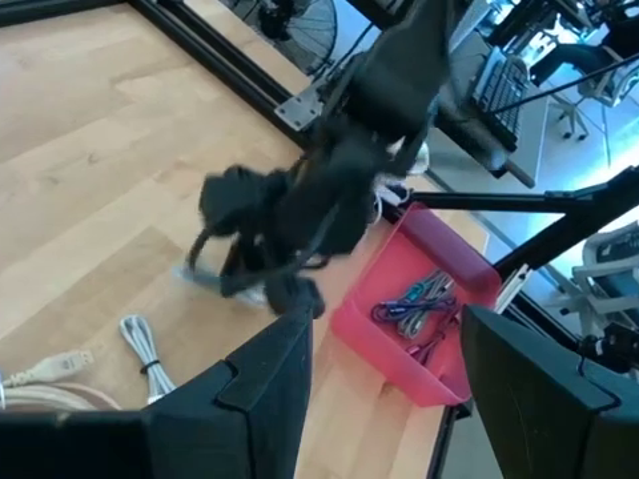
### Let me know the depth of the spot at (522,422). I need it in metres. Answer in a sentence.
Relative to the camera, the spot at (522,422) sits at a depth of 0.073 m.

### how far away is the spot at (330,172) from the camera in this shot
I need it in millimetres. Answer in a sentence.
The camera sees the spot at (330,172) at a depth of 293 mm.

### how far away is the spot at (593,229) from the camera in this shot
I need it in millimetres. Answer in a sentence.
The distance between the lens and the spot at (593,229) is 561 mm.

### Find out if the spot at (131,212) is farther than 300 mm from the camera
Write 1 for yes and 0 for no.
1

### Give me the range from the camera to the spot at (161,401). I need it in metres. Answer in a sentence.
The spot at (161,401) lies at roughly 0.062 m from the camera.

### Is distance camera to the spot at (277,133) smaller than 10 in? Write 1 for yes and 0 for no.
0

